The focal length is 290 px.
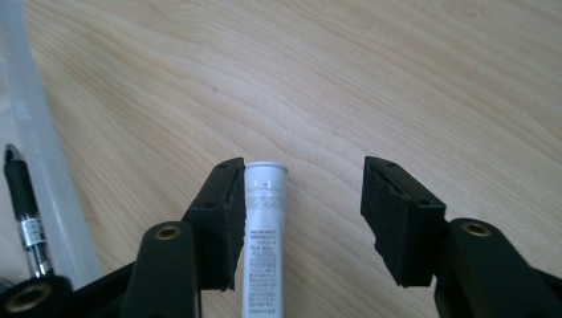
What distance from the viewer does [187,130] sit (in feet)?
0.633

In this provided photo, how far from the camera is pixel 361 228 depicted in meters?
0.167

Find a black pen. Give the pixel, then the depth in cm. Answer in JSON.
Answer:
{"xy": [24, 212], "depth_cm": 16.2}

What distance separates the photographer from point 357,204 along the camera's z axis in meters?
0.173

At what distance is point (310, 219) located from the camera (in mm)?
169

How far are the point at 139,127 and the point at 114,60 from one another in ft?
0.217

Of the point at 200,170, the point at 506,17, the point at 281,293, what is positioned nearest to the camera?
the point at 281,293

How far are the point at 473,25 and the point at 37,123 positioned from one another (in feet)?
1.092

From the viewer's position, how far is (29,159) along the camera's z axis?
0.185 meters

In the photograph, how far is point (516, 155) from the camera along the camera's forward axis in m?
0.185

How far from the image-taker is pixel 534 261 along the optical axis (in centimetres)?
16.0

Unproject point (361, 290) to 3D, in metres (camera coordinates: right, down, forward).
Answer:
(0.044, 0.071, 0.154)

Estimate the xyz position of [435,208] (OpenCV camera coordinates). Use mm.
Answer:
(38, 12, 69)

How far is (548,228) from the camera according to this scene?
0.167 meters

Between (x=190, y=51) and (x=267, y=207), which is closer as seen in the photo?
(x=267, y=207)

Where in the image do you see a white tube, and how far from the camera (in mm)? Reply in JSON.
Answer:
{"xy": [264, 239], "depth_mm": 143}

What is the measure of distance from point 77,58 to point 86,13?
0.048 metres

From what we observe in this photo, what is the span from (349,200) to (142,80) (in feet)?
0.553

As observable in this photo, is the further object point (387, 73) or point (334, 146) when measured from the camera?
point (387, 73)
